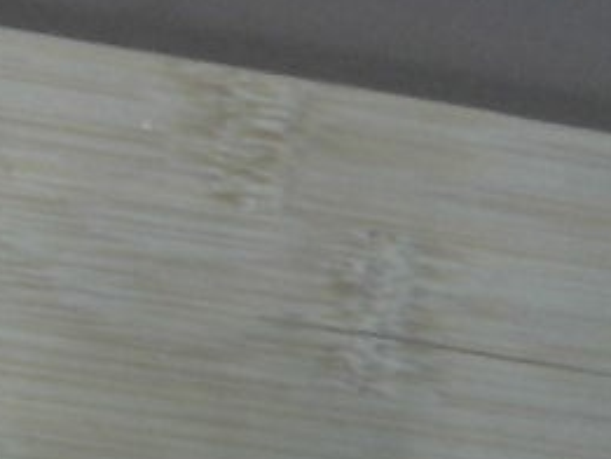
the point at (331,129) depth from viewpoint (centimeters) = 15.1
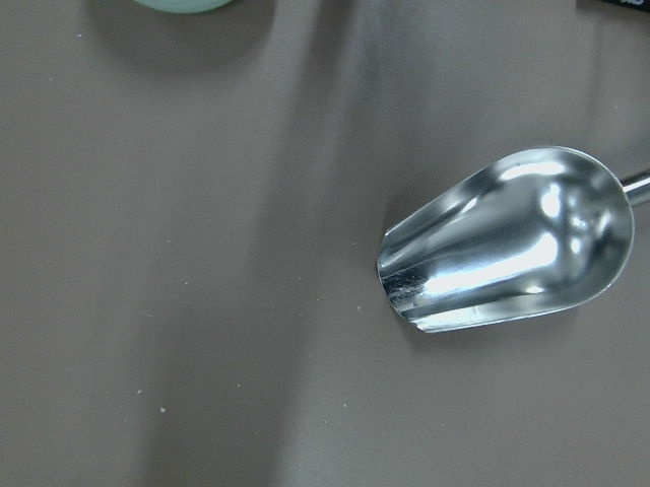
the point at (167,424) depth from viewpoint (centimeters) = 30.0
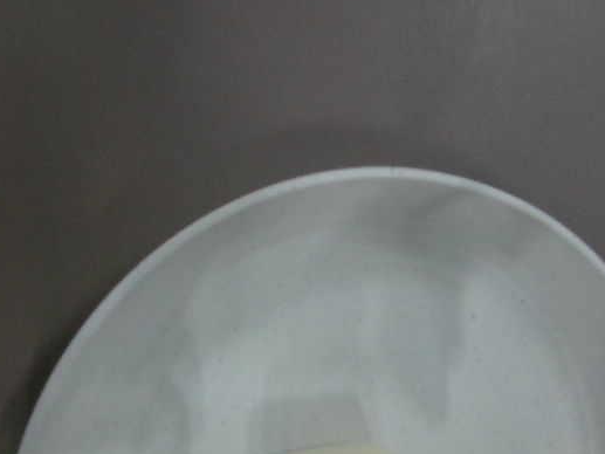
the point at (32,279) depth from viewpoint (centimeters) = 17.2
